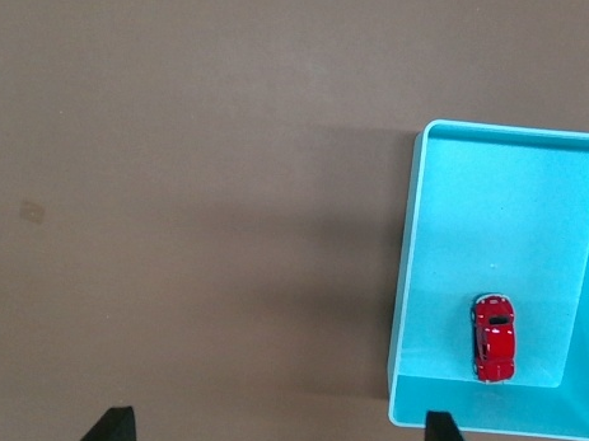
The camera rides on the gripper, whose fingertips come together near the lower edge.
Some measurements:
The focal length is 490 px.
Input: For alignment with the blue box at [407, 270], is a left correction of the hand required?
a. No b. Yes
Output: a.
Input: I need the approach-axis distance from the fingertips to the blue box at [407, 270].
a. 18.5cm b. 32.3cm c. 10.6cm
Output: b.
